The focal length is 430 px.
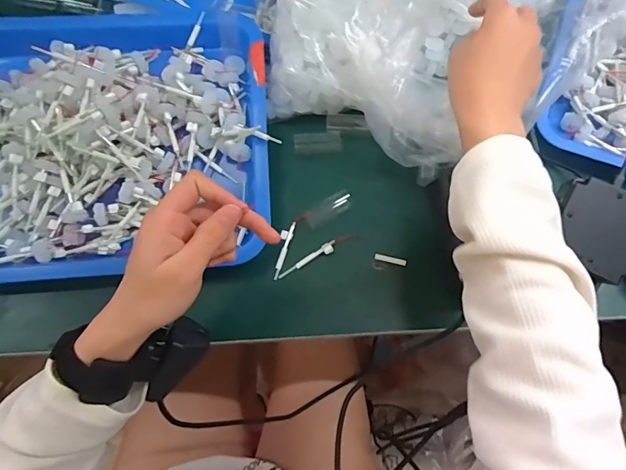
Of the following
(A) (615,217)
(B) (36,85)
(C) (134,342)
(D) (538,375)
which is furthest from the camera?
(B) (36,85)

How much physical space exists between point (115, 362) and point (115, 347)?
0.050ft

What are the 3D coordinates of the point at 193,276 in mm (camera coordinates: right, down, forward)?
(-78, 27, 289)

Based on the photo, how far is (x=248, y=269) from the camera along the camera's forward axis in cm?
40.4

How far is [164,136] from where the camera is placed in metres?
0.428

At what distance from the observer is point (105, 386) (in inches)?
12.28

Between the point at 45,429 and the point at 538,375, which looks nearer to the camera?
the point at 538,375

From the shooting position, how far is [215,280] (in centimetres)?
39.4

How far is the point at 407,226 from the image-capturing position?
0.412 metres

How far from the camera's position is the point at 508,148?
0.903 ft

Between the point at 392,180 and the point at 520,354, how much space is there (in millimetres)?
230

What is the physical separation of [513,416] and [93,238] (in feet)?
1.275

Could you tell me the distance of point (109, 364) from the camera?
311mm

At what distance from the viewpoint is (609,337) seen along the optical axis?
713 millimetres

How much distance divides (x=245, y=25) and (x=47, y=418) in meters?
0.377

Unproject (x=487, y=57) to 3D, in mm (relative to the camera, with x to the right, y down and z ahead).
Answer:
(131, -133, 309)

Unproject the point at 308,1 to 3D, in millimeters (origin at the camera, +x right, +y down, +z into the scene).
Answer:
(-3, -225, 411)

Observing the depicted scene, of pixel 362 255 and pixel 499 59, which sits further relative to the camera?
pixel 362 255

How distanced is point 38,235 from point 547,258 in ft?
1.390

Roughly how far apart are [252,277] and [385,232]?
136mm

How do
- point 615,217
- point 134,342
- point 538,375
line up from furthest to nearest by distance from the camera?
point 615,217 → point 134,342 → point 538,375

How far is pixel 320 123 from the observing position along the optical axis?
452mm

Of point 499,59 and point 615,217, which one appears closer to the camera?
point 499,59
